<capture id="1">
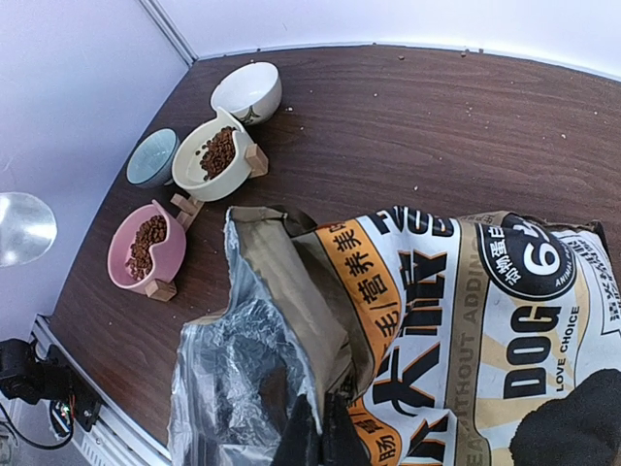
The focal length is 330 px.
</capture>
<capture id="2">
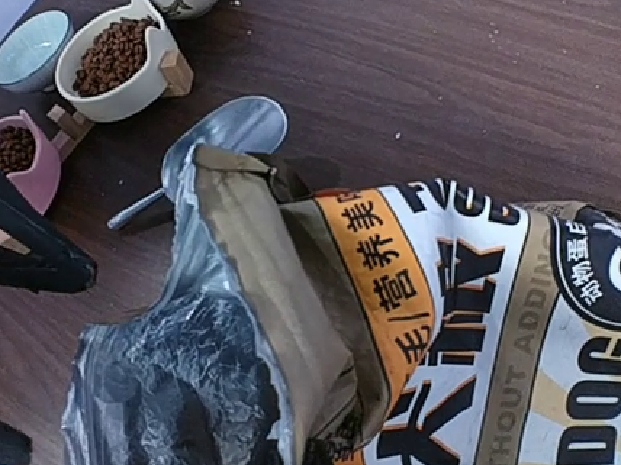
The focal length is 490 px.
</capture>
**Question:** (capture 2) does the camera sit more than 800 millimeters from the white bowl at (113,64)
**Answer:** no

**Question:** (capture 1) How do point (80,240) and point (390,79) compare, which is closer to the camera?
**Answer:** The nearer one is point (390,79).

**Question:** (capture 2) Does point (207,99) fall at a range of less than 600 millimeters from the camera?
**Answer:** yes

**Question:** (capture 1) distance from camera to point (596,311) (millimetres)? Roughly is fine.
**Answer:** Looks like 209 millimeters.

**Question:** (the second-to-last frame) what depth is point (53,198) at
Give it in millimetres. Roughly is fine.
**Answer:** Around 516 millimeters.

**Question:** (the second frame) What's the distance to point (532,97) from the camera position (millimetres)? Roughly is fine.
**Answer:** Approximately 386 millimeters.

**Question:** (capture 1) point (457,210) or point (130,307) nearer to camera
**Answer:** Point (457,210) is closer.

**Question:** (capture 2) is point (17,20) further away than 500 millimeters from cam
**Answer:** yes

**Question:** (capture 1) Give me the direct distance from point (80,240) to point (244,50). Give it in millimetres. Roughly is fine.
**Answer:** Close to 559 millimeters.

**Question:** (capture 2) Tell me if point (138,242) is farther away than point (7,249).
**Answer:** yes

